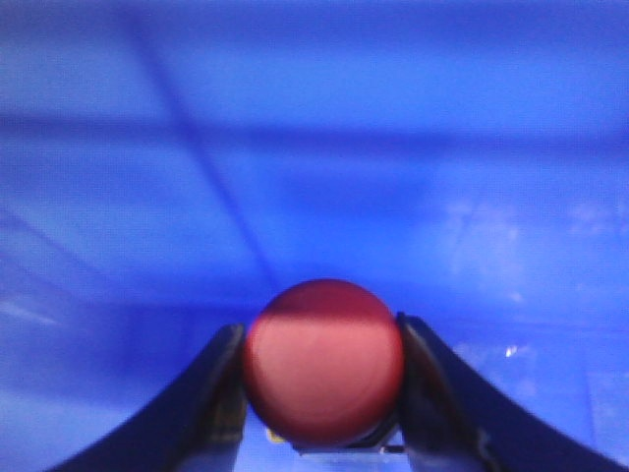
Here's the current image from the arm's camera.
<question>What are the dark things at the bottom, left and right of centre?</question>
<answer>Gripper fingers</answer>
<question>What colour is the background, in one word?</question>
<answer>Blue</answer>
<question>What's the depth to pixel (420, 263)? Give it in cm. Roughly is fine.</question>
<answer>12 cm</answer>
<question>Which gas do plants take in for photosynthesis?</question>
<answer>Carbon dioxide</answer>
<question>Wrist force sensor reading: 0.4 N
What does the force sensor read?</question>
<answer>The wrist force sensor reads 0.4 N.</answer>
<question>From where the camera is, is pixel (598, 418) the more distant one compared to the red button at (324, 359)?</question>
<answer>Yes</answer>
<question>What's the camera's distance to pixel (546, 331)? Give it in cm. Roughly is fine.</question>
<answer>17 cm</answer>
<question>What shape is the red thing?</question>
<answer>Round, like a dome</answer>
<question>dist the red button at (324, 359) to pixel (357, 135)? Give it in cm. Roughly is fine.</question>
<answer>5 cm</answer>
